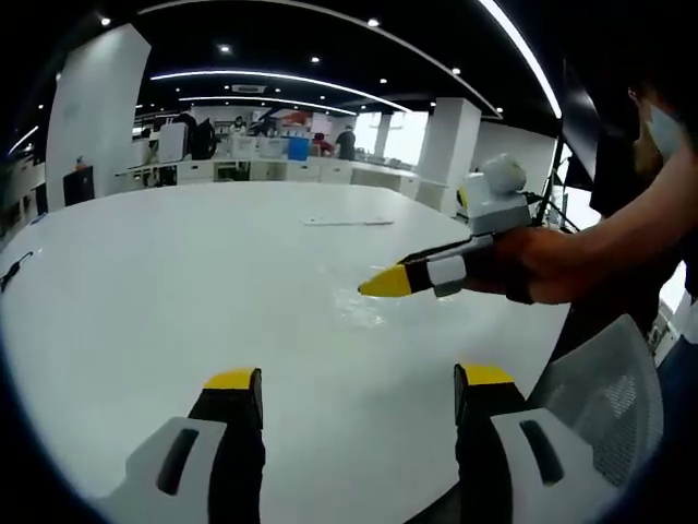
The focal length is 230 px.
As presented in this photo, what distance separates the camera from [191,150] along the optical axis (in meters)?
1.588

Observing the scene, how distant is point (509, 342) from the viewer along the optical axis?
0.987ft

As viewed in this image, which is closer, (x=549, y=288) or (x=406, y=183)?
(x=549, y=288)

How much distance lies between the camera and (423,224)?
812 mm

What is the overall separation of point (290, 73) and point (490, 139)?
4841 mm

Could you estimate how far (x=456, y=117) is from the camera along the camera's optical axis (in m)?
3.526

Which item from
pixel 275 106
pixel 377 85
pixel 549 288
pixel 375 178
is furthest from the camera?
pixel 275 106

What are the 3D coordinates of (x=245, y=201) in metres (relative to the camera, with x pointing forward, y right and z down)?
(0.683, -0.359, -0.204)

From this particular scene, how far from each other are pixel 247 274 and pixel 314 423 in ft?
0.830

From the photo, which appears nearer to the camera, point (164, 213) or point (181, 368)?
point (181, 368)

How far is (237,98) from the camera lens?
419.3cm

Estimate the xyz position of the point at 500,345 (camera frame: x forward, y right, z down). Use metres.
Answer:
(0.292, 0.225, 0.127)

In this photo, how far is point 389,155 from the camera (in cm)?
532.5

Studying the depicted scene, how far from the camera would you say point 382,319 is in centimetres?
31.2

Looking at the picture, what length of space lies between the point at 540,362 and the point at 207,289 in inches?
20.82

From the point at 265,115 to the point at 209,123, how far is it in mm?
4094

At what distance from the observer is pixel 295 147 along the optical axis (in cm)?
216.8
